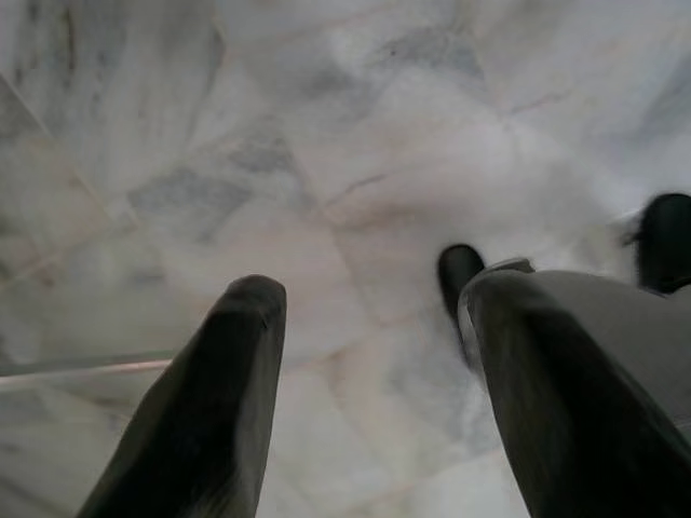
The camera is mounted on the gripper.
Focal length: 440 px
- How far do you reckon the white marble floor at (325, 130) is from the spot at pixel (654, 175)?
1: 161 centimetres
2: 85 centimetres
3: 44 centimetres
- 3
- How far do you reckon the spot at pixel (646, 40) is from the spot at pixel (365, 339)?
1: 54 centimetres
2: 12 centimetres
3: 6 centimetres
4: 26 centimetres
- 1
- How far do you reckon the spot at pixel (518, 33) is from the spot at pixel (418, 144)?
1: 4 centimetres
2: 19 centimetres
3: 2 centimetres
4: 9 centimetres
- 2
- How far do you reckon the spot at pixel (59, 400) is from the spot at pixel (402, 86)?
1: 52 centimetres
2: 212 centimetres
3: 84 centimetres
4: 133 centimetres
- 3
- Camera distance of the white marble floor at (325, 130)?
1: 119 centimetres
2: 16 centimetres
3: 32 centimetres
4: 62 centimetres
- 4
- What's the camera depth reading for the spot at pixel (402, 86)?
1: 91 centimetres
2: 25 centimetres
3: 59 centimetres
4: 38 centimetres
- 3
